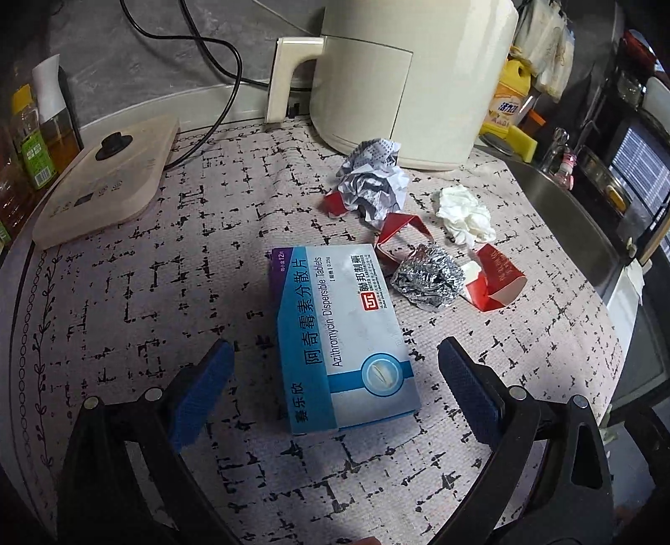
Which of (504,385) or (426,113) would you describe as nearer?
(504,385)

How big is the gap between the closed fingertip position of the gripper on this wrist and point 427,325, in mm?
68

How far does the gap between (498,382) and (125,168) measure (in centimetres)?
32.2

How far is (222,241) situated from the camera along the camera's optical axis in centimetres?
17.9

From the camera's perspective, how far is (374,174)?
0.177 metres

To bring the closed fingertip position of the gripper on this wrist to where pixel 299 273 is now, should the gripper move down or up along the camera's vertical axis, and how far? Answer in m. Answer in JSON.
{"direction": "up", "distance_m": 0.032}

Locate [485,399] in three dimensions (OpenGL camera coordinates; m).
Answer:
(0.050, -0.044, -0.067)

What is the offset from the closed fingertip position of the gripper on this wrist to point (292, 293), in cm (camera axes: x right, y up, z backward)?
(-2.2, 2.2, -0.4)

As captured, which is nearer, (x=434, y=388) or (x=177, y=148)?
(x=434, y=388)

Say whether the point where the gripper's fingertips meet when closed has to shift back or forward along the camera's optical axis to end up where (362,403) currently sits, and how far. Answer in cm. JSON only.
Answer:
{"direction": "back", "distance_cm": 2.5}

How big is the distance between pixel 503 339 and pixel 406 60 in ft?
0.803

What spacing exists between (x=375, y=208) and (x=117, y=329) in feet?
0.677

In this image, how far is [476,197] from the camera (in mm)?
260

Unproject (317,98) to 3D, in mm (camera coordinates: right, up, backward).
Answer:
(-21, 201, -259)

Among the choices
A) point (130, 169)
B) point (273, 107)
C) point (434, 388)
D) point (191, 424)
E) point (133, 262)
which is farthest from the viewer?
point (273, 107)

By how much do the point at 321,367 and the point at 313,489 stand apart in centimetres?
6.8

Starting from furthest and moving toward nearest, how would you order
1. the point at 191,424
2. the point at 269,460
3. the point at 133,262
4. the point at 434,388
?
the point at 133,262 → the point at 434,388 → the point at 269,460 → the point at 191,424

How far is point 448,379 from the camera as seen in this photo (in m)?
0.099

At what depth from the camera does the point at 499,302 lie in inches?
6.35

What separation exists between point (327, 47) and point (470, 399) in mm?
310

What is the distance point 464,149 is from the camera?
26.0cm

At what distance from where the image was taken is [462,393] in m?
0.084

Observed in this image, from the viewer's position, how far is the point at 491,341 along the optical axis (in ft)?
0.520

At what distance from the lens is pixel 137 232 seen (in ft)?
0.563

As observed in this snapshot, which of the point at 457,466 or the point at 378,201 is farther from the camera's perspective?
the point at 378,201

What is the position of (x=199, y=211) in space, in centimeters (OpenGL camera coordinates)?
(-11.5, 4.9, -19.5)
